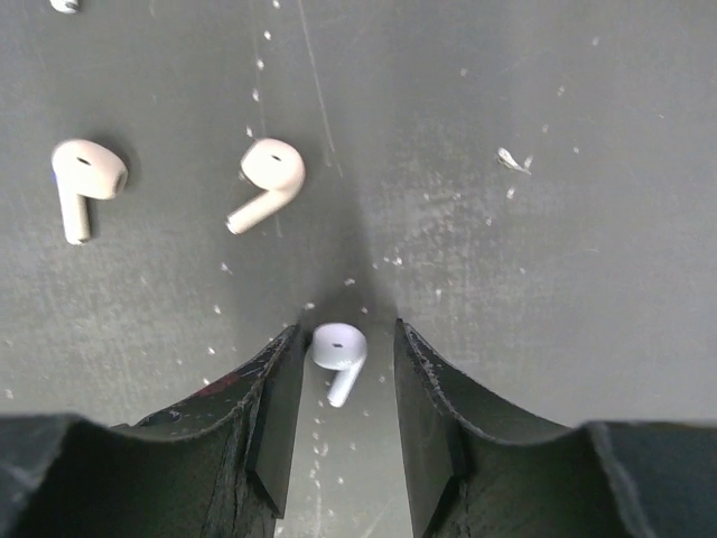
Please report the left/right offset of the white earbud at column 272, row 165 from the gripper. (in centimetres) left by 2.1
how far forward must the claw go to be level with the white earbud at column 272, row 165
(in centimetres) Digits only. 2.3
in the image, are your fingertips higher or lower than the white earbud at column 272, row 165 lower
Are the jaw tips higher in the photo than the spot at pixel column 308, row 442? yes
